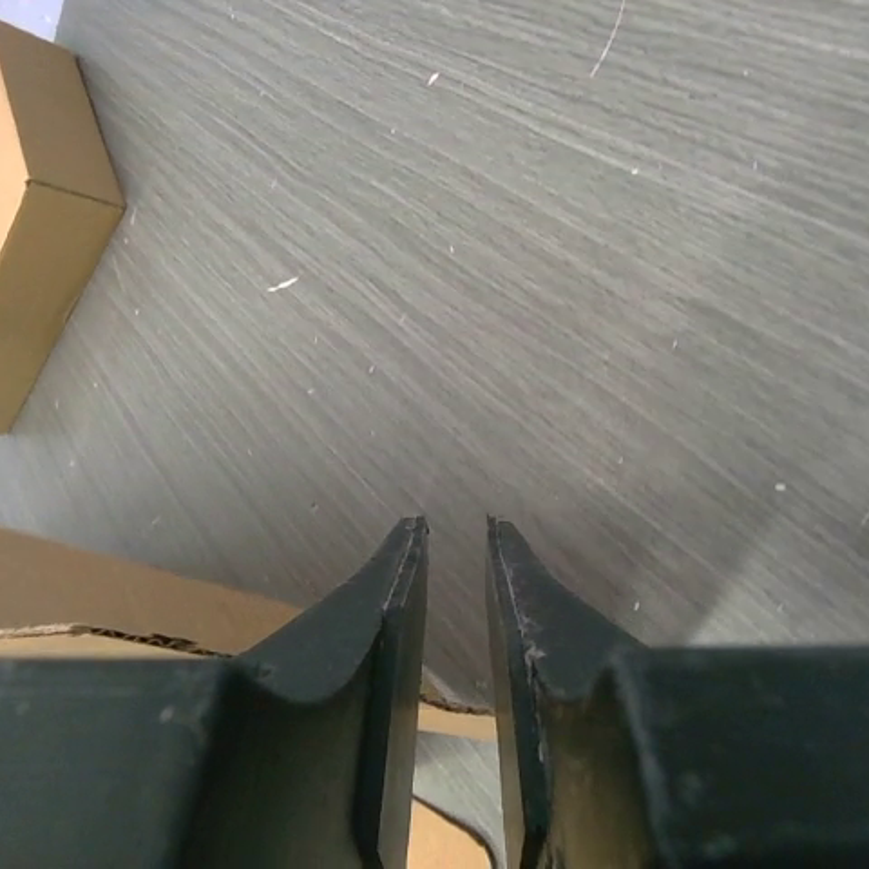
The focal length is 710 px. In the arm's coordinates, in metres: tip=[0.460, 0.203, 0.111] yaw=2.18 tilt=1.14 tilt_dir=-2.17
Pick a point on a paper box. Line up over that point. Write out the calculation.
Paper box: pixel (22, 212)
Where the gripper would land: (639, 532)
Offset right in the picture ≈ -0.383 m
Offset up in the picture ≈ 0.205 m
Picture right, in the arm's axes = (cos(yaw), sin(yaw)) = (cos(2.18), sin(2.18)) = (-0.572, 0.820)
Picture up, in the arm's axes = (-sin(yaw), cos(yaw)) = (-0.820, -0.572)
Move = offset right * picture right + offset up * picture up = -0.383 * (-0.572, 0.820) + 0.205 * (-0.820, -0.572) = (0.051, -0.431) m
Goal = tip + move = (0.460, 0.203) + (0.051, -0.431) = (0.511, -0.228) m
Length of the move = sqrt(0.051^2 + (-0.431)^2) = 0.434 m
Already lined up (within 0.02 m)? 0.434 >= 0.02, so no
